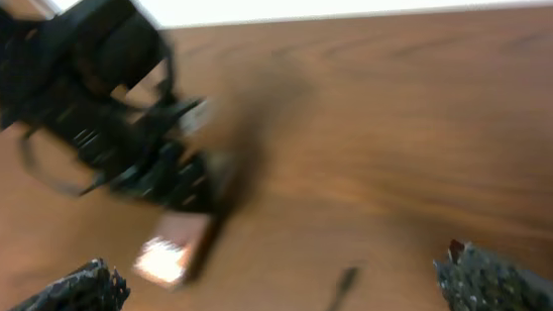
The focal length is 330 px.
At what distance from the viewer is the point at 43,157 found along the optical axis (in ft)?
1.969

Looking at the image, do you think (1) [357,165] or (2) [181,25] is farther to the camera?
(2) [181,25]

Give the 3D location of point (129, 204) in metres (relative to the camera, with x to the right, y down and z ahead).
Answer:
(-0.209, 0.070, 0.459)

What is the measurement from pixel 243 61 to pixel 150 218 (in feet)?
1.009

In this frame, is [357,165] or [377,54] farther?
[377,54]

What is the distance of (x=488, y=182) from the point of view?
1.065 feet

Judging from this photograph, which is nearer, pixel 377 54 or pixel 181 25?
pixel 377 54

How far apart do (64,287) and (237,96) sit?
1.531 feet

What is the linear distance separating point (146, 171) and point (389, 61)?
358 millimetres

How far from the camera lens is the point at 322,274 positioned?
323 mm

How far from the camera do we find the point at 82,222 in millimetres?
469

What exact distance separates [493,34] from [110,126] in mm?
472

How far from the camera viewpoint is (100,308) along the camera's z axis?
0.285 ft

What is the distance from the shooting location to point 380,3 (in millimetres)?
524

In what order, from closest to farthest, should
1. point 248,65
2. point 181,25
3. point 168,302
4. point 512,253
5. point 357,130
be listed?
point 512,253 < point 168,302 < point 357,130 < point 248,65 < point 181,25

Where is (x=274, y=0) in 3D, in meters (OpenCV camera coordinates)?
(-0.003, -0.278, 0.589)

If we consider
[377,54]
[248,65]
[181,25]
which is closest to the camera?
[377,54]

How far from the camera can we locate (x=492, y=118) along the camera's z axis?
363 millimetres

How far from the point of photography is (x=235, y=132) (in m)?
0.476

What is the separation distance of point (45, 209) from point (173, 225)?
27.0cm

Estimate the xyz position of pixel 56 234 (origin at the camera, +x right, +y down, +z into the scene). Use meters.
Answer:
(-0.326, 0.117, 0.471)

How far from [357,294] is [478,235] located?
122mm

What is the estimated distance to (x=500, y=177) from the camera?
12.78 inches
